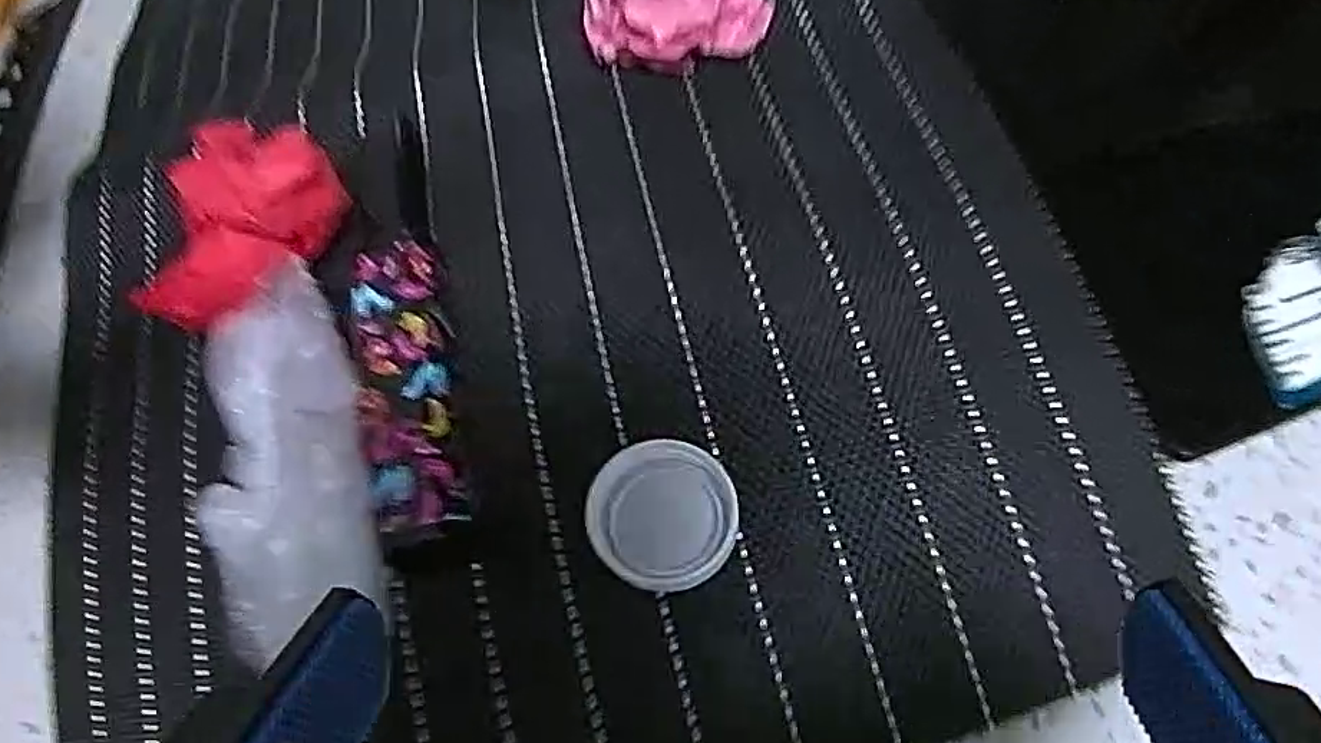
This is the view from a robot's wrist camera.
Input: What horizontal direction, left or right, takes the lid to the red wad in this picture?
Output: Left
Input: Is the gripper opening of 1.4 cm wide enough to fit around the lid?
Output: Nope
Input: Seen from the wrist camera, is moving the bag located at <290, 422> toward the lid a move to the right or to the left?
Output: Right
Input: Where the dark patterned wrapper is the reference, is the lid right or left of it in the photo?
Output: Right
